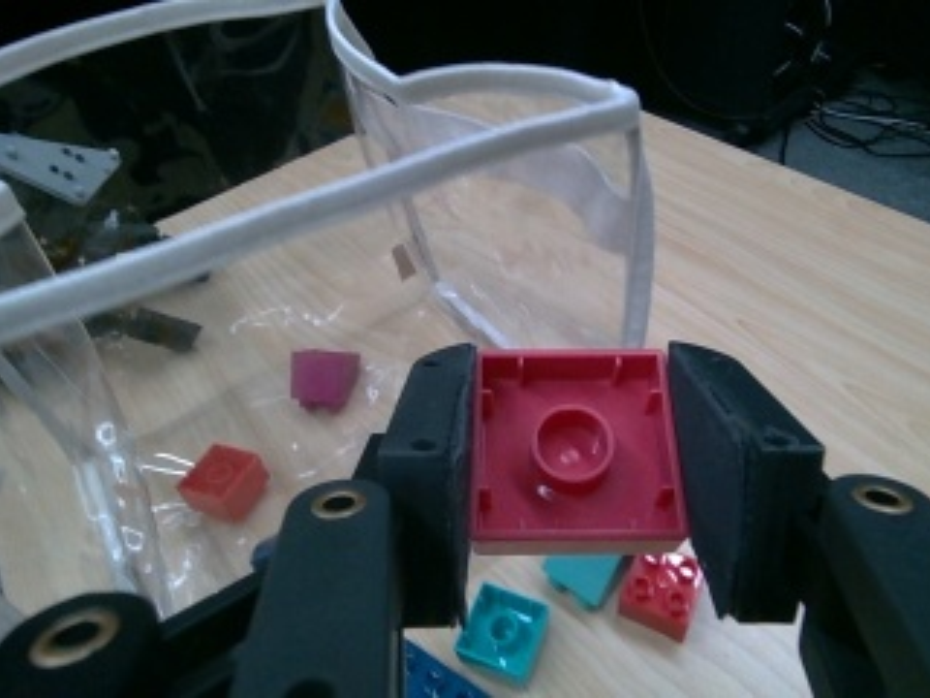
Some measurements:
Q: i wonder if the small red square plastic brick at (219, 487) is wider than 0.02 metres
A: yes
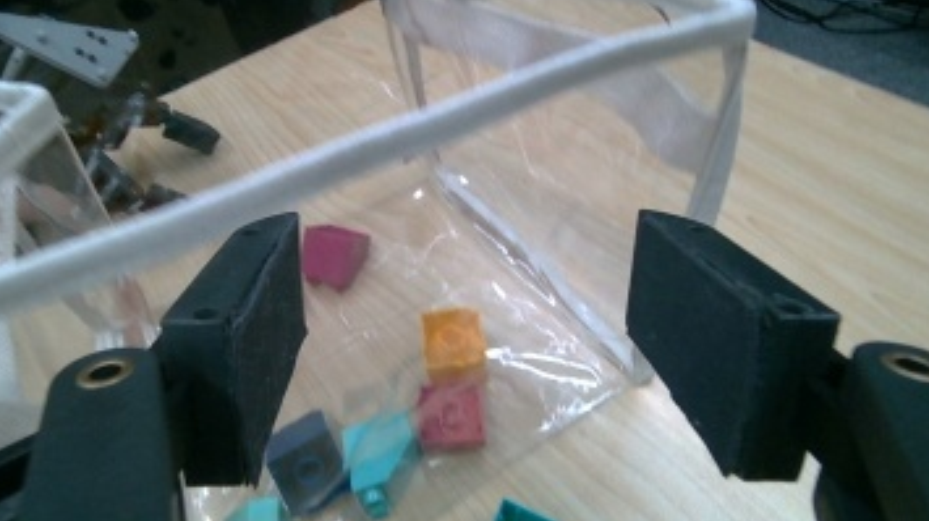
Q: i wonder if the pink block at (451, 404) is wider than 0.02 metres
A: yes
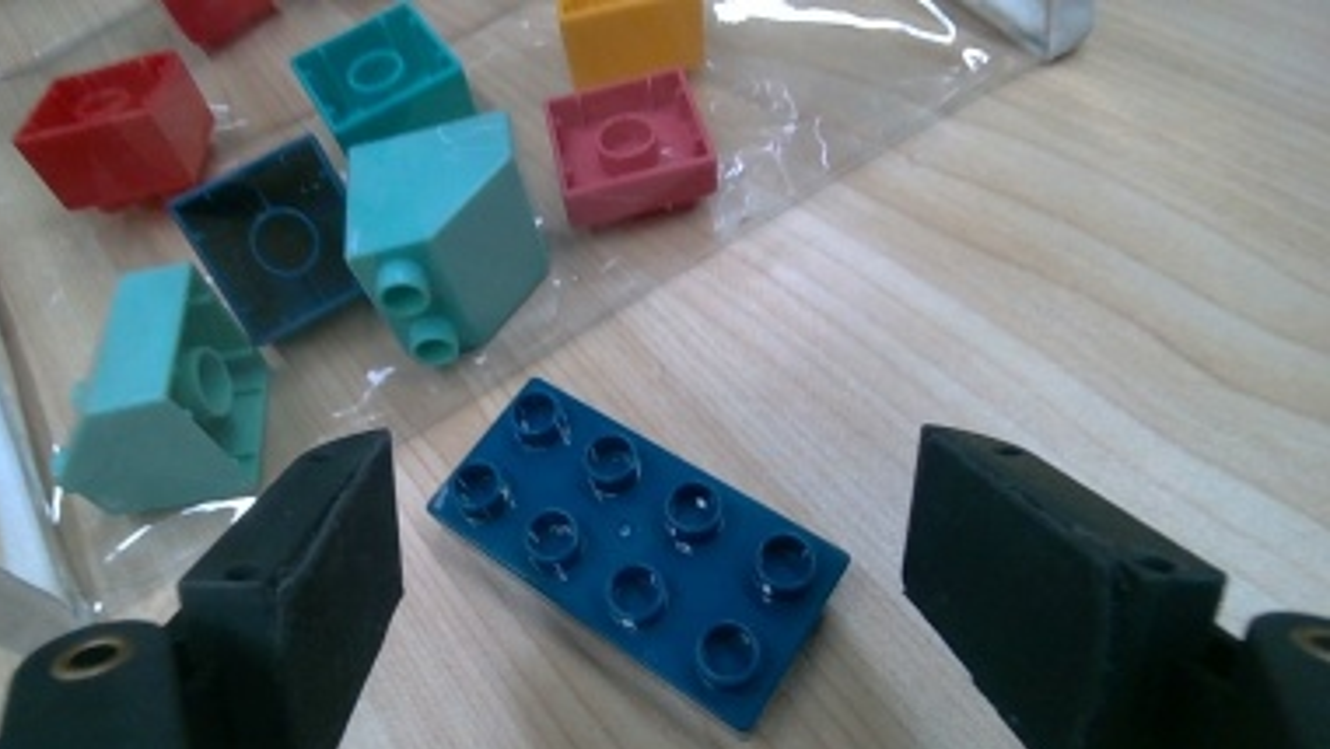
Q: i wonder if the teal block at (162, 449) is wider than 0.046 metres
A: no
